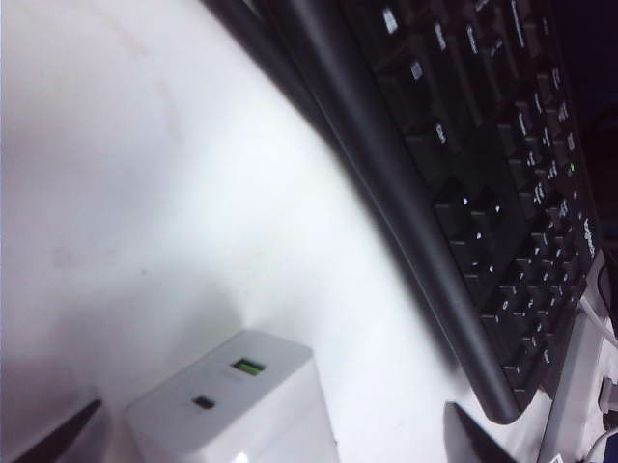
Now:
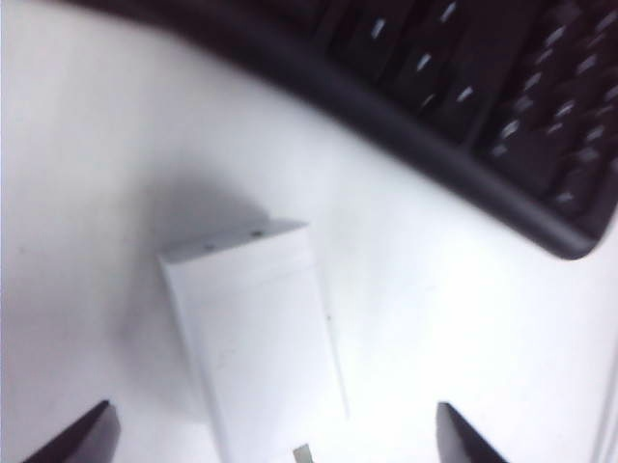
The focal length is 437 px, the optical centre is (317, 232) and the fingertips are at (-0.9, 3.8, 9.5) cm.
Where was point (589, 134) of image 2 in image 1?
[538, 326]
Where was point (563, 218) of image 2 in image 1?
[507, 386]
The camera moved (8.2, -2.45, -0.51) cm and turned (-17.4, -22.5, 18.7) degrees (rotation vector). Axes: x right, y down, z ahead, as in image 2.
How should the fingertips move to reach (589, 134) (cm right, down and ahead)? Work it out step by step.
Match in image 1: (538, 326)
Lens distortion: small
Without the rotation = (538, 326) rotated by (17.4, 22.5, -18.7) degrees = (830, 61)
Parallax in x = 830 - 589 = 241 px
Pixels from centre = 830 - 317 = 513 px
Depth = (focal length × move right - pixels from centre × move ahead) / parallax = (437 × 8.2 - 513 × (-0.51)) / 241 = (3583.4 - (-261.63)) / 241 = 3845.03 / 241 = 16.0 cm
Right of the camera = (x - centre x) × depth / focal length = (589 - 317) × 16.0 / 437 = 10.0 cm
Down from the camera = (y - centre y) × depth / focal length = (134 - 232) × 16.0 / 437 = -3.6 cm
Offset = (right, down, depth) - fingertips = (10.0, -3.6, 16.0) - (-0.9, 3.8, 9.5) = (10.9, -7.4, 6.5) cm
Would closing now pinch that exact spot? no
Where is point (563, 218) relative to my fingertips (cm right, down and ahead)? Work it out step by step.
Match in image 1: (507, 386)
Lens distortion: small
Without the rotation = (507, 386) rotated by (17.4, 22.5, -18.7) degrees = (784, 154)
Parallax in x = 784 - 563 = 221 px
Pixels from centre = 784 - 317 = 467 px
Depth = (focal length × move right - pixels from centre × move ahead) / parallax = (437 × 8.2 - 467 × (-0.51)) / 221 = (3583.4 - (-238.17)) / 221 = 3821.57 / 221 = 17.3 cm
Right of the camera = (x - centre x) × depth / focal length = (563 - 317) × 17.3 / 437 = 9.7 cm
Down from the camera = (y - centre y) × depth / focal length = (218 - 232) × 17.3 / 437 = -0.6 cm
Offset = (right, down, depth) - fingertips = (9.7, -0.6, 17.3) - (-0.9, 3.8, 9.5) = (10.6, -4.4, 7.8) cm
Would closing now pinch that exact spot? no
